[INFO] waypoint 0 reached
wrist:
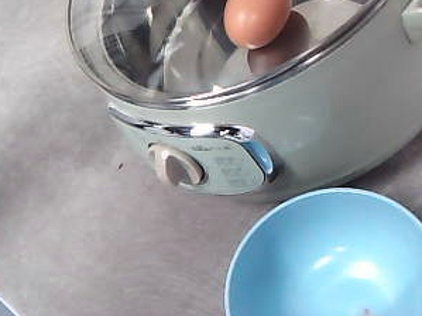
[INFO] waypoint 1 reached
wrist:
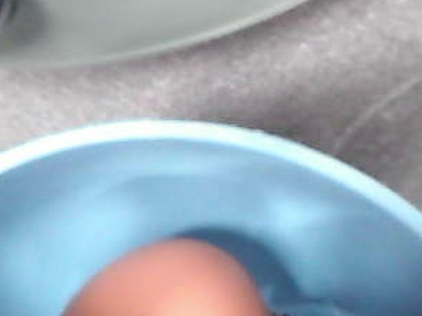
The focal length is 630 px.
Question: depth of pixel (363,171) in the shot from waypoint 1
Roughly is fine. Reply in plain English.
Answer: Pixel (363,171) in the shot from waypoint 1 has a depth from the camera of 15 cm.

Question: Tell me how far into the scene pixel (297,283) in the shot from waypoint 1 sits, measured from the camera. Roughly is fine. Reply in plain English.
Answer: Relative to the camera, pixel (297,283) in the shot from waypoint 1 sits at a depth of 13 cm.

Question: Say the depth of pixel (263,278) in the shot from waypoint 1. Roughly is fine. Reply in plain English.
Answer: The distance between the camera and pixel (263,278) in the shot from waypoint 1 comes out to 14 cm.

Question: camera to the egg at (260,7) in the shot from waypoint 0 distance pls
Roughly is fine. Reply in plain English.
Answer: The range from the camera to the egg at (260,7) in the shot from waypoint 0 is 44 cm.

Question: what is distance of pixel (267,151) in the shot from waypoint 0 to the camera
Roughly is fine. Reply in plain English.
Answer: Looking through the camera, pixel (267,151) in the shot from waypoint 0 is about 38 cm away.

